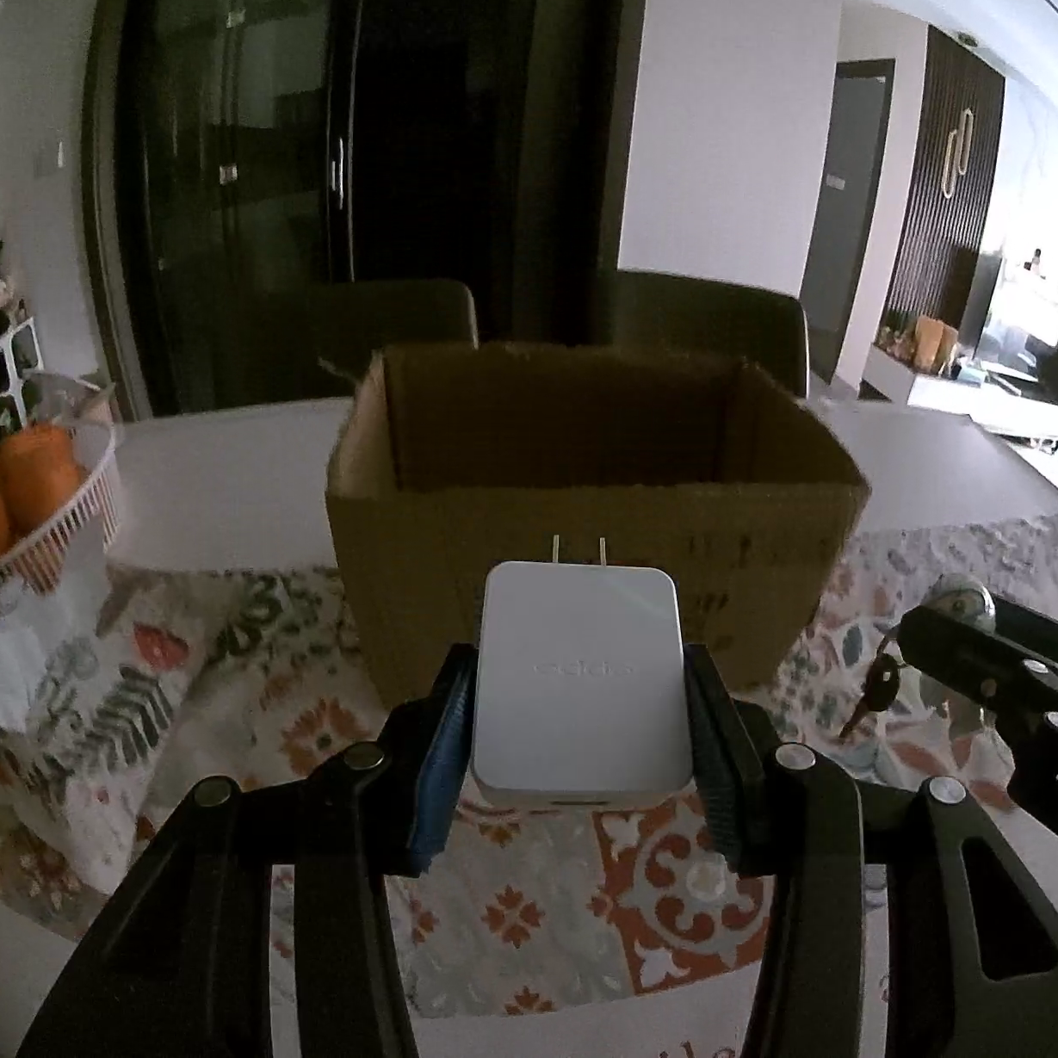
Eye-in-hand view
**Is the white charger wider than 10 centimetres across?**
no

**If the robot picked up the white charger, which way would it have to carry it in the image to reach the box at (466,457), down or up?**
up

**Along the camera's depth axis, is the box at (466,457) farther or closer than the white charger?**
farther

